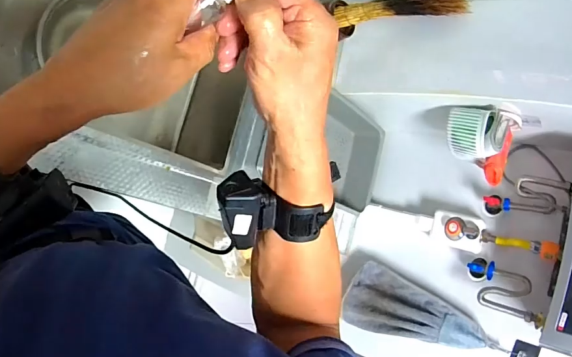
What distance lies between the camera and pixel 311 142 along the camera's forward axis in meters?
0.30

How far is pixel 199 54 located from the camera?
249mm

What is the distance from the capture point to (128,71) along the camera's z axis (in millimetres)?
204

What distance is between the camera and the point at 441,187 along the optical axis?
0.94 metres

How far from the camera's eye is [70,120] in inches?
7.70

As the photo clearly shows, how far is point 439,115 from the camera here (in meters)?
0.93

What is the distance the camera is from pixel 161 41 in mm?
214

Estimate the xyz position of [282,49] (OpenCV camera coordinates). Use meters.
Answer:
(0.000, -0.083, 0.251)

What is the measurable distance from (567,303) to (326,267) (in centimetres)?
52.3

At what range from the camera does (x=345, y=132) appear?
40.90 inches

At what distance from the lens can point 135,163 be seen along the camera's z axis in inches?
24.43

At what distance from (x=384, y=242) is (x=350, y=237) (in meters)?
0.11

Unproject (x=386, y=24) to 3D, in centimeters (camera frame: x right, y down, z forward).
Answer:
(23.3, -33.8, 82.2)

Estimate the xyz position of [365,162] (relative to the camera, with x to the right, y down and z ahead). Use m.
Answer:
(0.207, -0.043, 1.030)
